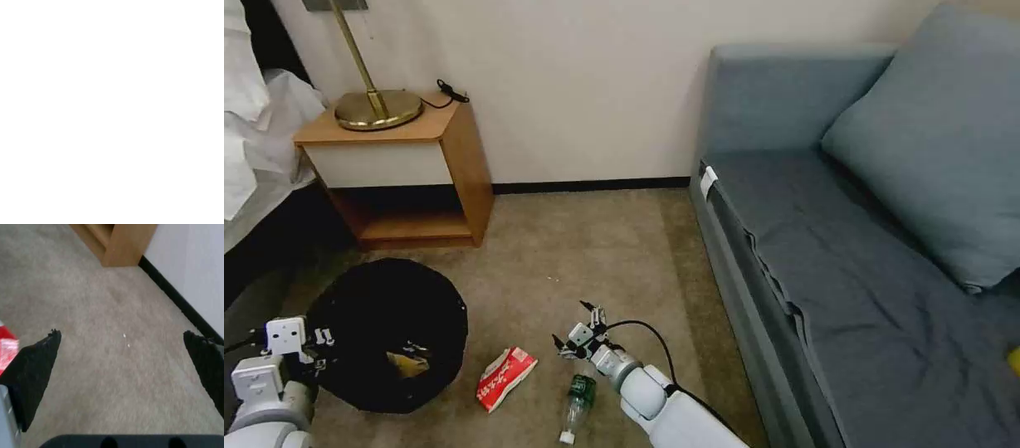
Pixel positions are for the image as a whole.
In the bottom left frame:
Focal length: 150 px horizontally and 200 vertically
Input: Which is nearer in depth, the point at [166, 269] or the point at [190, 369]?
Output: The point at [190, 369]
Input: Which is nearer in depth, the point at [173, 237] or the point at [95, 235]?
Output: The point at [95, 235]
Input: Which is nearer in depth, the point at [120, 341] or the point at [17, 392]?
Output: The point at [17, 392]
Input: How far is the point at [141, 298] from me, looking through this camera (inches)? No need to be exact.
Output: 25 inches
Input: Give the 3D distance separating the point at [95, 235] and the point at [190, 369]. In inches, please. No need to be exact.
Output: 21 inches
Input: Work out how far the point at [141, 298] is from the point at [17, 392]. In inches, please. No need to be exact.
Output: 24 inches
